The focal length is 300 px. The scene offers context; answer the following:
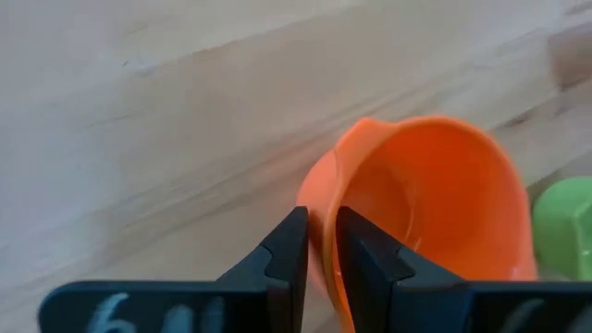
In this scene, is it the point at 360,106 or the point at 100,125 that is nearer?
the point at 100,125

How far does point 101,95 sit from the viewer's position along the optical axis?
0.397ft

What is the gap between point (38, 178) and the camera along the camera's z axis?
11.5cm

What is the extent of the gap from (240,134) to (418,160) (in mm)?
82

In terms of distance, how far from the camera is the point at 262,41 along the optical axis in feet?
0.457

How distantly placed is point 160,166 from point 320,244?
77mm

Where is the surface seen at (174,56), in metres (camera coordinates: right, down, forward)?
(-0.053, -0.049, 0.129)

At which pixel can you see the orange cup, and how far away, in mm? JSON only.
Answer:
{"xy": [435, 213], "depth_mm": 143}

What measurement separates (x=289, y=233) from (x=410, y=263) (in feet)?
0.104

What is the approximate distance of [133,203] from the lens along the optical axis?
0.125 m

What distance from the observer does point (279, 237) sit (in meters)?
0.079

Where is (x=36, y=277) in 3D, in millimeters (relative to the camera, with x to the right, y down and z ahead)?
(-102, 42, 116)

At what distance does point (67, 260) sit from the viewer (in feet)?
0.389

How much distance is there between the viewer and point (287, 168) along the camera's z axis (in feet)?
0.471

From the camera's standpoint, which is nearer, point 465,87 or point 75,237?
point 75,237

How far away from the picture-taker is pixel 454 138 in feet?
0.396

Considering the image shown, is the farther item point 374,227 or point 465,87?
point 465,87

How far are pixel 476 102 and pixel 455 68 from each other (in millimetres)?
24
